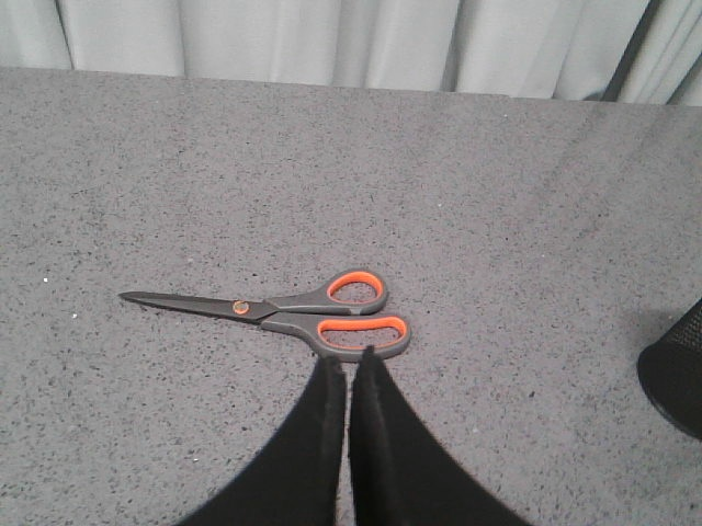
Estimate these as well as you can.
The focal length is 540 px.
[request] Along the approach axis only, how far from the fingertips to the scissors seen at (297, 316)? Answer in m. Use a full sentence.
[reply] The forward offset of the scissors seen at (297, 316) from the gripper's fingertips along the gripper's pointing direction is 0.235 meters.
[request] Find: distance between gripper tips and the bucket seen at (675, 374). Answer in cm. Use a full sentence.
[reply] The gap between the jaw tips and the bucket seen at (675, 374) is about 35.2 centimeters.
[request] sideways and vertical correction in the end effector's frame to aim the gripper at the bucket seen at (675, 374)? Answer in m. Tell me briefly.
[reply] It's 0.228 meters to the right and 0.148 meters down.
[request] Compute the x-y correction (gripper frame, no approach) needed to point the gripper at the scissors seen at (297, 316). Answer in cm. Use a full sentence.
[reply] The gripper should go 3.4 centimeters to the left and 10.8 centimeters down.
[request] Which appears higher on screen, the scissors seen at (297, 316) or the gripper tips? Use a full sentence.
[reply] The scissors seen at (297, 316) is higher in the photo.
